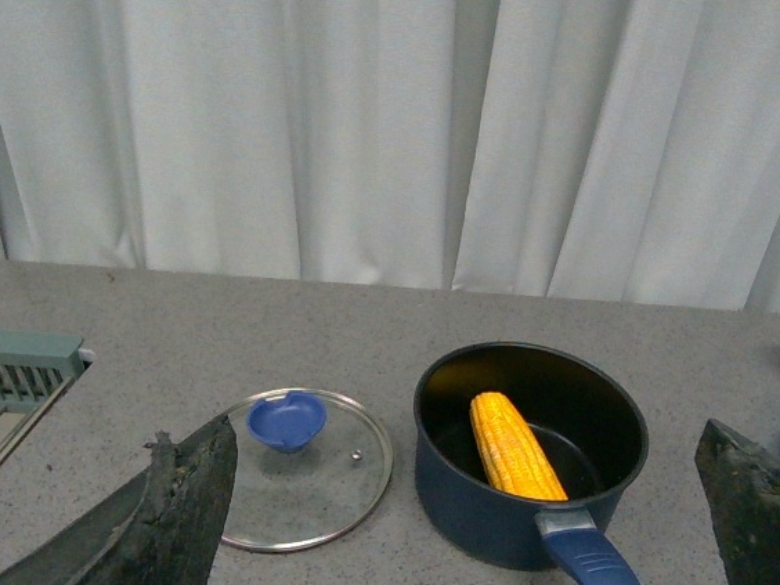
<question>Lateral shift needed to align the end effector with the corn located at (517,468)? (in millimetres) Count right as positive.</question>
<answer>65</answer>
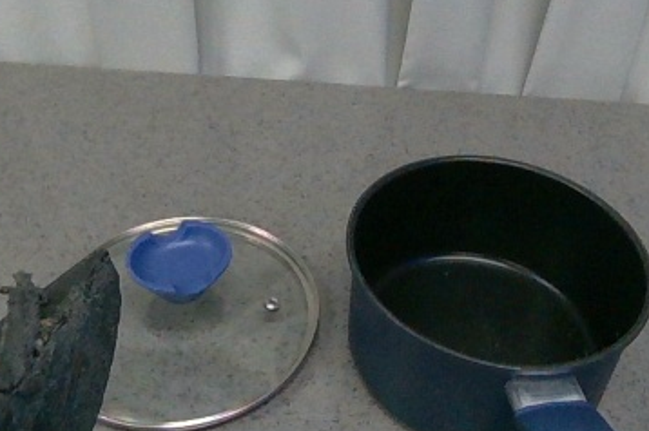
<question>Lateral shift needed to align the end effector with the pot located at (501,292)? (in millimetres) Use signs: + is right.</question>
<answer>91</answer>
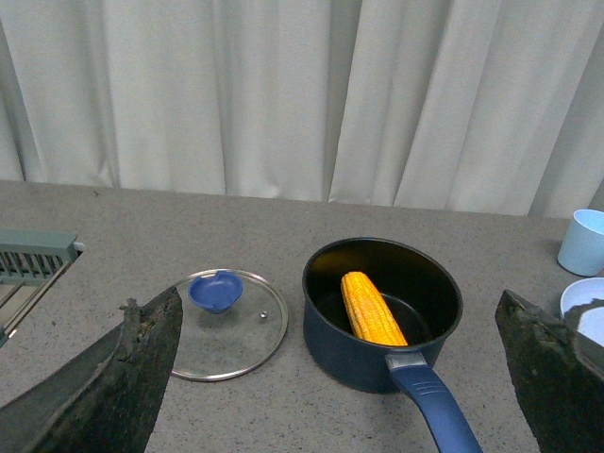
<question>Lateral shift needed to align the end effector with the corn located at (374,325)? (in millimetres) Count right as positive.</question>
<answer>65</answer>
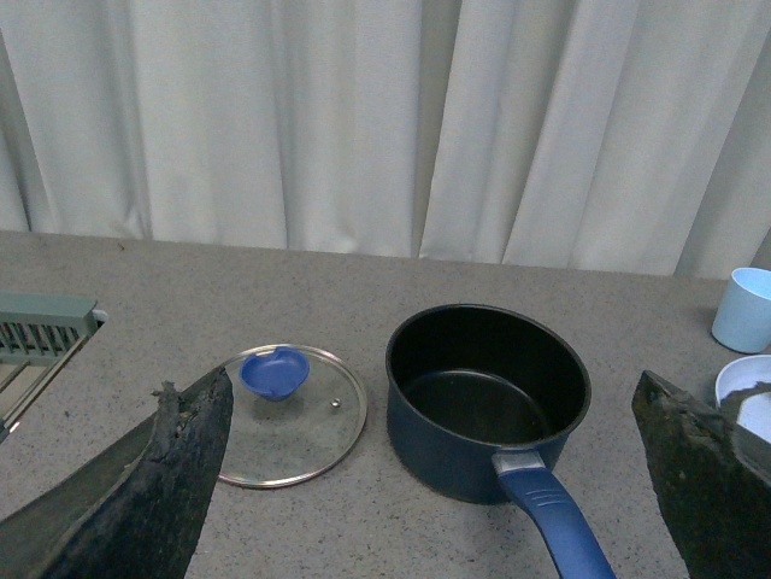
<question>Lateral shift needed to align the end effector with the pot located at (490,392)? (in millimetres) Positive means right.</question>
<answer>97</answer>
